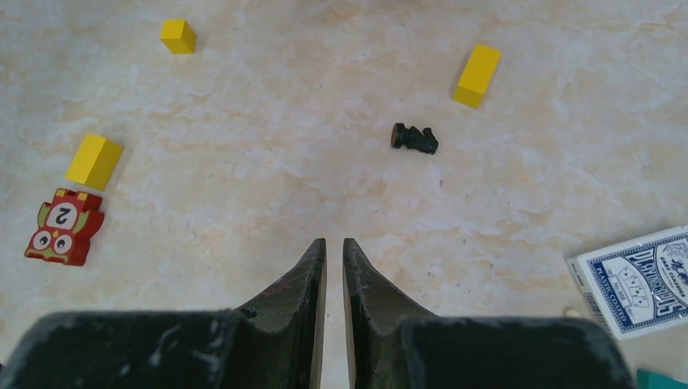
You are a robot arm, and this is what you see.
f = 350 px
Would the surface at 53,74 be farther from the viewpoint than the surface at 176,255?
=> yes
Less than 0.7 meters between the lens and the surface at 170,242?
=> yes
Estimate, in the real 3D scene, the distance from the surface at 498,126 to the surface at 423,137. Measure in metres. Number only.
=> 0.075
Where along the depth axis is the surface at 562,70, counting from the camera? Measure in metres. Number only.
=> 0.338
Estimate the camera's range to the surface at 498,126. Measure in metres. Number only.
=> 0.329
